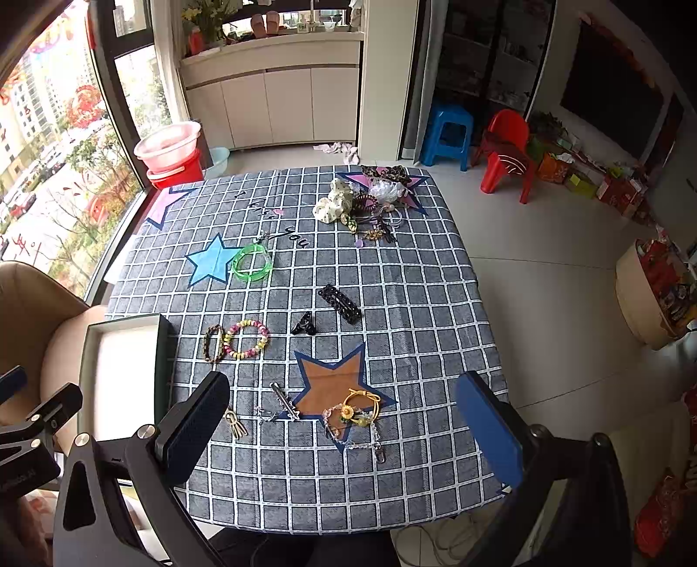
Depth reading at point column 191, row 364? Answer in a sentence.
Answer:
The estimated depth of point column 191, row 364 from the camera is 37.6cm.
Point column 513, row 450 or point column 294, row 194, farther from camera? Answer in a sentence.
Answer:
Looking at point column 513, row 450 and point column 294, row 194, the one further back is point column 294, row 194.
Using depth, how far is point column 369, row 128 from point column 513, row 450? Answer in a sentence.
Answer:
The Euclidean distance from point column 369, row 128 to point column 513, row 450 measures 177.8cm.
